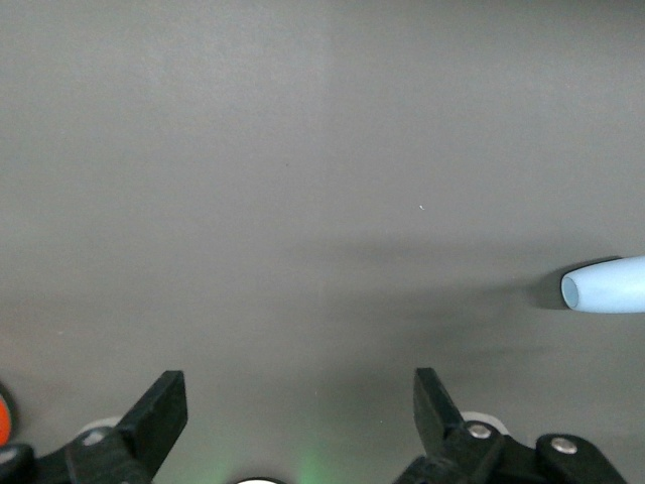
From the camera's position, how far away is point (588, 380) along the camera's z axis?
0.62 m

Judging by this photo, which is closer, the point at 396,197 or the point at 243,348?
the point at 396,197

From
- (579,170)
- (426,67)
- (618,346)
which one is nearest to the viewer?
(426,67)

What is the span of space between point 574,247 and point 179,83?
0.58 metres

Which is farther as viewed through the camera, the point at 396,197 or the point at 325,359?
the point at 325,359

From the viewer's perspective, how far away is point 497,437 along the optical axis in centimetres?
10.3

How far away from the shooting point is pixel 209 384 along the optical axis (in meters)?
0.59

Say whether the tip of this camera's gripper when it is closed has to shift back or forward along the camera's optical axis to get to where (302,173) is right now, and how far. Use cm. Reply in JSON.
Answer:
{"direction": "forward", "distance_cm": 35.4}

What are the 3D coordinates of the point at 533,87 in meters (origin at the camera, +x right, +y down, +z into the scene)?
(0.269, -0.206, 0.501)

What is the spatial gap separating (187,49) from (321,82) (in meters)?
0.17

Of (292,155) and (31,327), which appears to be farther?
(31,327)

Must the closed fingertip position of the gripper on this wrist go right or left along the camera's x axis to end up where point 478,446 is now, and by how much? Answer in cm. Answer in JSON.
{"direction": "right", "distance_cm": 5.0}

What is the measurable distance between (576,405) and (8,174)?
0.90 metres

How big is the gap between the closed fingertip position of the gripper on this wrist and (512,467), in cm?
8.8

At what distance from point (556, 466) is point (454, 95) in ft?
1.61

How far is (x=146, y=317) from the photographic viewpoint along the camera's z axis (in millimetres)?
562

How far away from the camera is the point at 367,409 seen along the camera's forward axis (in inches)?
24.28

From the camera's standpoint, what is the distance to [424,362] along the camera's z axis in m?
0.60

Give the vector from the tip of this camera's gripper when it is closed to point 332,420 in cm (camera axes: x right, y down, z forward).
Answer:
(2.1, 21.5, 45.5)

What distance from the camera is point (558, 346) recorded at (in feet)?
1.97

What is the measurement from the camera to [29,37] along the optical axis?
0.46 meters

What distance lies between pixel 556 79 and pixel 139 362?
2.296ft

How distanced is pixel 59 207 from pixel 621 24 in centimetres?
75.8

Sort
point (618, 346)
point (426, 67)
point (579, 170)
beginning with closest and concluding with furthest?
point (426, 67) < point (579, 170) < point (618, 346)

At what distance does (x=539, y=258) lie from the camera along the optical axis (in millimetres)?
563

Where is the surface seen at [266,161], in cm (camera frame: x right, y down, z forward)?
(-7.7, -11.1, 51.2)

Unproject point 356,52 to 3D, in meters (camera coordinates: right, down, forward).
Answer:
(0.038, -0.240, 0.482)
